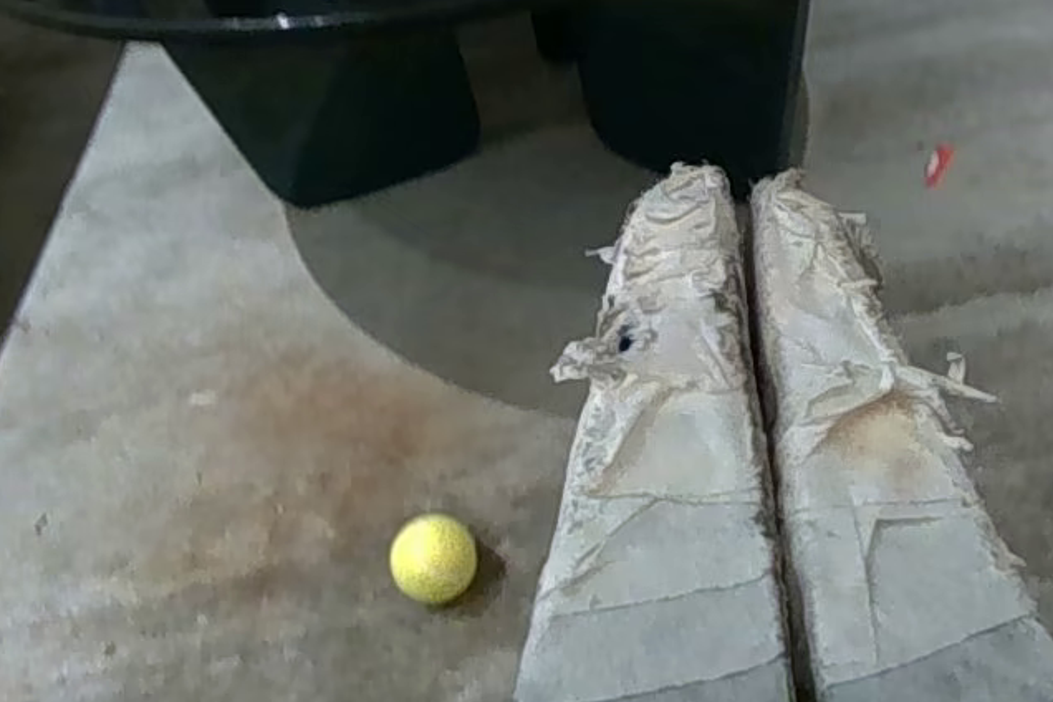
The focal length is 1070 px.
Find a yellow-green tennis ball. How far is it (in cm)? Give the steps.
Pixel: (432, 545)
Edges: (432, 514), (432, 605)
Size in the image = 605 − 514 = 91 px
True size ≈ 6.8 cm
Depth = focal length × true size ÷ size in the image = 1070 × 6.8 ÷ 91 = 80.0 cm
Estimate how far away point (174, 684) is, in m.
0.821
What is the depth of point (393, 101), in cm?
113.8
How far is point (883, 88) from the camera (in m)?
1.241
